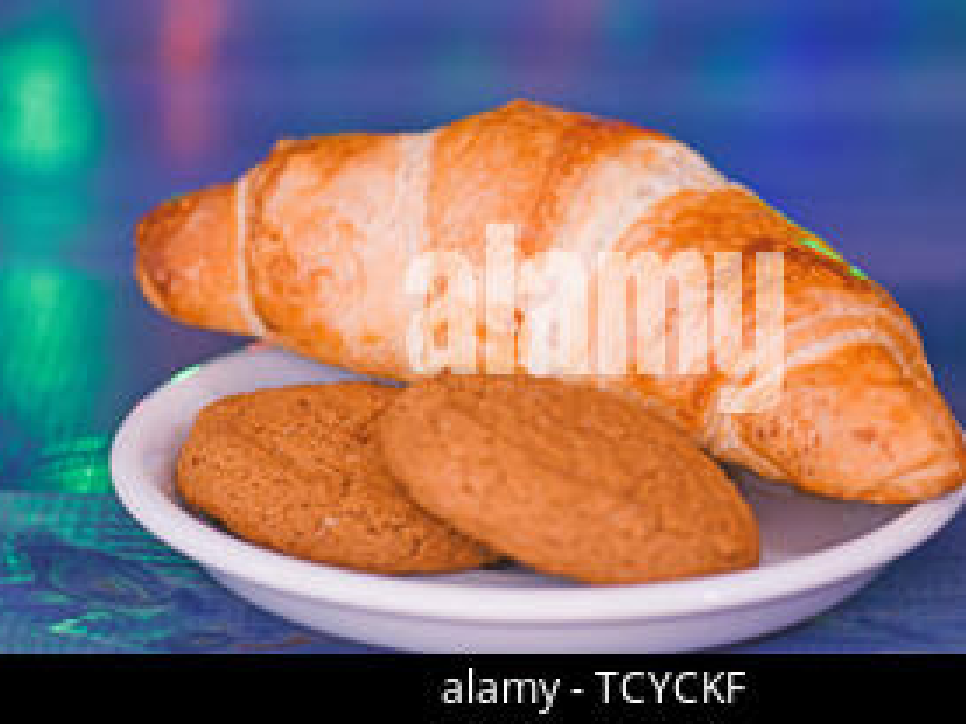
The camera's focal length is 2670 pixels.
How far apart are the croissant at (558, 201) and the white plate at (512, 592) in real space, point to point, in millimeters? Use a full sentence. The actual distance between the croissant at (558, 201) and the white plate at (512, 592) is close to 117 millimeters.
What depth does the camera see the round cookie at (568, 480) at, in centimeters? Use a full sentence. From the lens, the round cookie at (568, 480) is about 43.5 centimeters away.
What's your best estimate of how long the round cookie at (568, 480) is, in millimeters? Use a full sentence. In the real world, the longest dimension of the round cookie at (568, 480) is about 65 millimeters.
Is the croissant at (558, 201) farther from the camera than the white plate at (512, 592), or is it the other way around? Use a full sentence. Comparing the croissant at (558, 201) with the white plate at (512, 592), the object at greater depth is the croissant.
